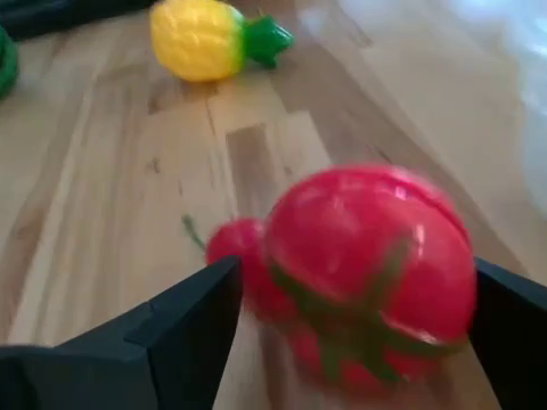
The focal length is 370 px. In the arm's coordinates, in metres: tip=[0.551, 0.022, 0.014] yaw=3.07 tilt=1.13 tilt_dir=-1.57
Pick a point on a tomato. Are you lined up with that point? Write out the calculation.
Tomato: at (362, 218)
Going straight down, the gripper lands at: (349, 267)
Gap right in the image ≈ 0.006 m
Gap up in the image ≈ -0.008 m (as if seen from straight overhead; perspective puts the point's pixel above the landing spot)
Image right, in the arm's axes = (cos(yaw), sin(yaw)) = (cos(3.07), sin(3.07)) = (-0.997, 0.072)
Image up, in the arm's axes = (-sin(yaw), cos(yaw)) = (-0.072, -0.997)
Move = gap right × image right + gap up × image up = 0.006 × (-0.997, 0.072) + (-0.008) × (-0.072, -0.997) = (-0.005, 0.008) m
New position = tip + move = (0.551, 0.022) + (-0.005, 0.008) = (0.546, 0.030) m
Distance to move = √((-0.005)² + 0.008²) = 0.009 m
Lined up (within 0.02 m)? 0.009 < 0.02, so yes
